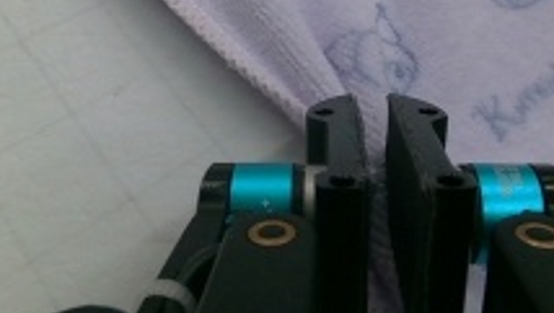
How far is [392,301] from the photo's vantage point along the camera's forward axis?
3.47 inches

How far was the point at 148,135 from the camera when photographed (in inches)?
4.64

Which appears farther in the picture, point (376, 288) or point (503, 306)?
point (376, 288)

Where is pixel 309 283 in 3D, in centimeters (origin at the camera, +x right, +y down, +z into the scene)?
(0.4, 1.4, 6.3)

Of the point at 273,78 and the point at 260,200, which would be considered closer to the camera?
the point at 260,200

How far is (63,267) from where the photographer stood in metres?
0.104

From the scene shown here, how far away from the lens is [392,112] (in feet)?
0.314

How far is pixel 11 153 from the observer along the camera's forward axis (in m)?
0.114

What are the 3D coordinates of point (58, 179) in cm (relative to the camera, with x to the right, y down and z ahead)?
(-4.2, 0.4, 11.2)

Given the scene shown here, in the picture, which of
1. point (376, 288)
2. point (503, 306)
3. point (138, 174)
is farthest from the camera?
point (138, 174)

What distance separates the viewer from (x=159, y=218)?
0.359ft

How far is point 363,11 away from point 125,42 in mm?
55

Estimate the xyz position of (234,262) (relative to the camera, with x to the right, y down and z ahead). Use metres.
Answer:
(-0.005, 0.012, 0.067)

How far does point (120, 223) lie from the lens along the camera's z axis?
10.8cm

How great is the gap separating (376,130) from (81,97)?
0.063 meters

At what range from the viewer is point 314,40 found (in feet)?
0.388

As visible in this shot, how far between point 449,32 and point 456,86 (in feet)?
0.058

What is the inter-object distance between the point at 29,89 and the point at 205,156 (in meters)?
0.041

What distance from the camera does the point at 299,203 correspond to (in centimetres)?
8.3

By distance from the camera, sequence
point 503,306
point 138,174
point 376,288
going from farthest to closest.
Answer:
point 138,174
point 376,288
point 503,306

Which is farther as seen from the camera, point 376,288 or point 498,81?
point 498,81
